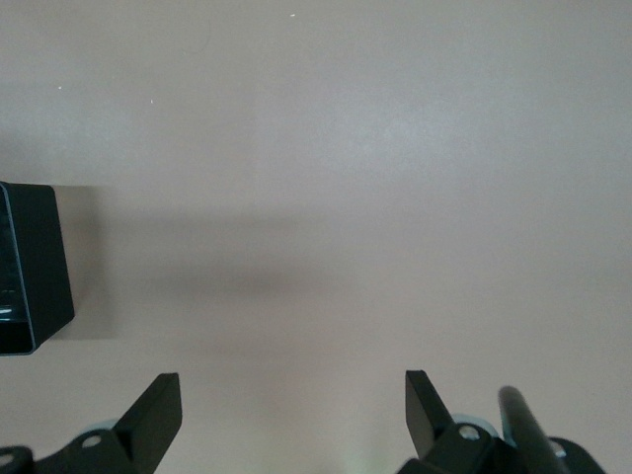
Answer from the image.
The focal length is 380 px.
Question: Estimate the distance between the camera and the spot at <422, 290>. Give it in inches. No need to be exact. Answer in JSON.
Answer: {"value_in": 24}

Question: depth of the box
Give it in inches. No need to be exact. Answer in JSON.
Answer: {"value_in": 21}

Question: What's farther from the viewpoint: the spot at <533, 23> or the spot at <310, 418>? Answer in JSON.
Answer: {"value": "spot at <310, 418>"}

